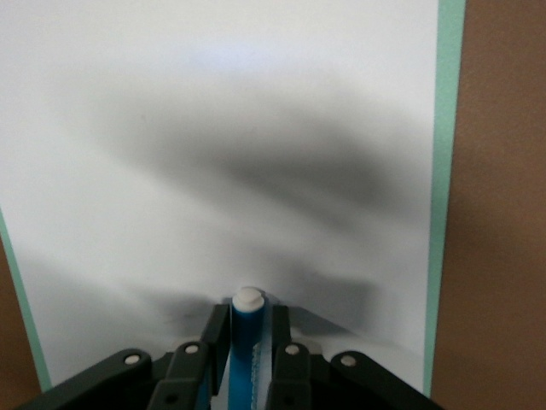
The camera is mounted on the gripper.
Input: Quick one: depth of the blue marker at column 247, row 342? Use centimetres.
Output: 15.4
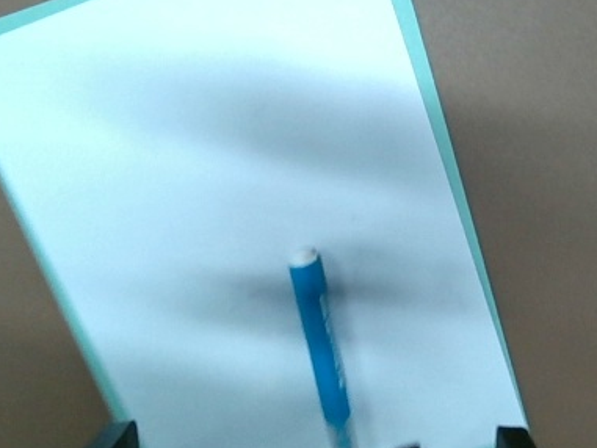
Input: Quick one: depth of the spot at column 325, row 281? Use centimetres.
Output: 32.2
